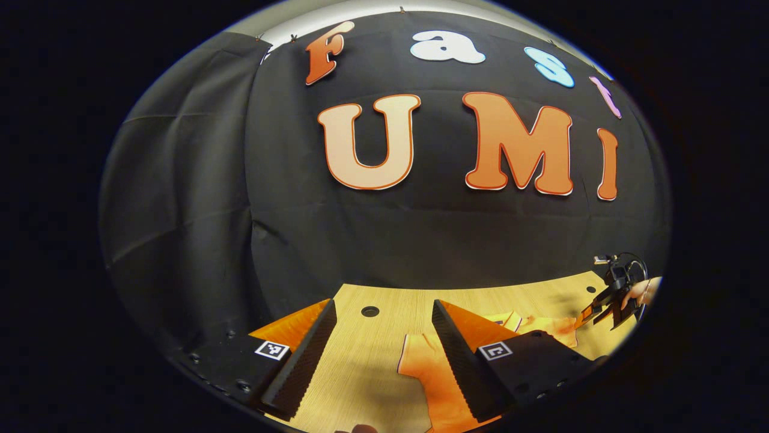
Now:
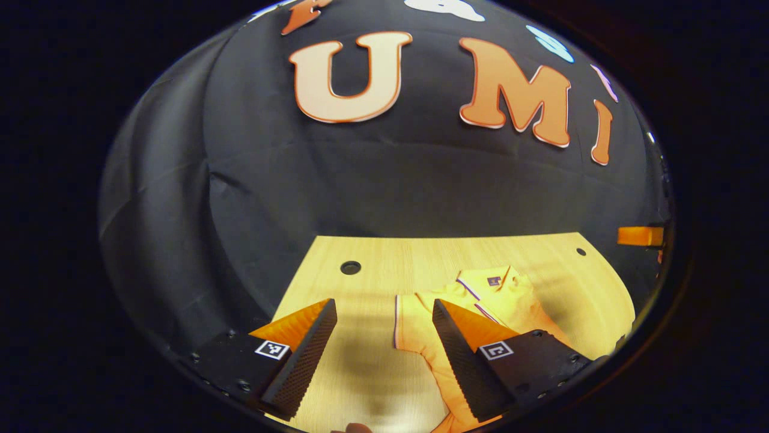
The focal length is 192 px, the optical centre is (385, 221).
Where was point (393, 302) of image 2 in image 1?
[402, 339]
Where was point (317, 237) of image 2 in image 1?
[343, 284]
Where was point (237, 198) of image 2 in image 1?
[275, 244]
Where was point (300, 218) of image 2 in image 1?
[330, 268]
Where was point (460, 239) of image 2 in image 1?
[471, 289]
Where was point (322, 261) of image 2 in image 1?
[346, 304]
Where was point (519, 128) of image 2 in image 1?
[521, 186]
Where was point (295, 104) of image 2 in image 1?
[327, 169]
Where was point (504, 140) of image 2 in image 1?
[507, 199]
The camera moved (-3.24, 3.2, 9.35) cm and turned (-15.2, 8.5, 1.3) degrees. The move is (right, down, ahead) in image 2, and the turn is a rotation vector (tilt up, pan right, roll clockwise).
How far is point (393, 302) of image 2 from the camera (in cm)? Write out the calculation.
In image 1: (402, 339)
Lens distortion: too large to triangulate
Depth by eye ~ 40.8 cm
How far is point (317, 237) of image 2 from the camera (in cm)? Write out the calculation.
In image 1: (343, 284)
Lens distortion: too large to triangulate
Depth by eye ~ 65.2 cm
